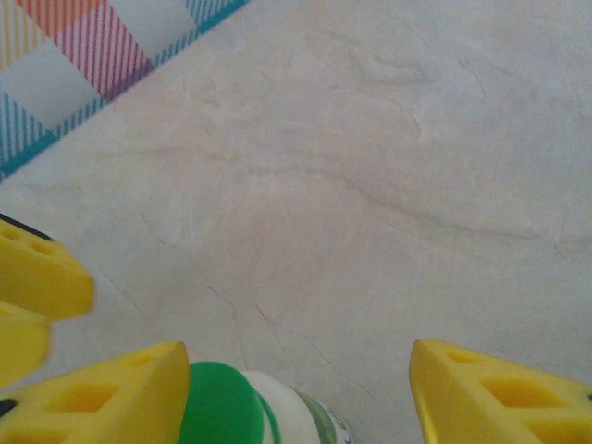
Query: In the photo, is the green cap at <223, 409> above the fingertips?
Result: no
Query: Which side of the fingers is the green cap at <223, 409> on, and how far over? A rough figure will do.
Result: left by 2cm
